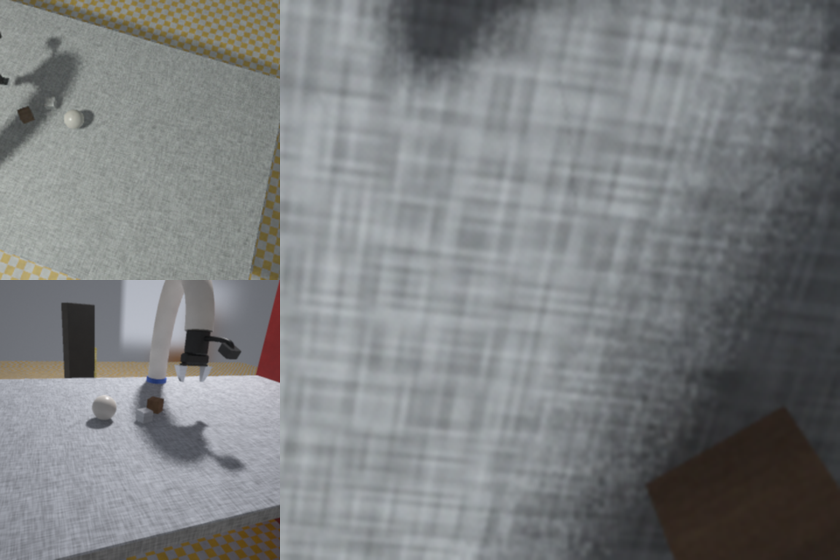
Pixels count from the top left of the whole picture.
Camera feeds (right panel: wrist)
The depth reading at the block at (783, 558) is 21.4 centimetres.
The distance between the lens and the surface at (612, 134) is 20.7 centimetres.
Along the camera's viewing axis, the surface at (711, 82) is 20.5 centimetres out.
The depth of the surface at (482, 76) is 19.6 centimetres.
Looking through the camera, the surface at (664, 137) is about 20.9 centimetres away.
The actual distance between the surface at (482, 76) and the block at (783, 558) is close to 11.8 centimetres.
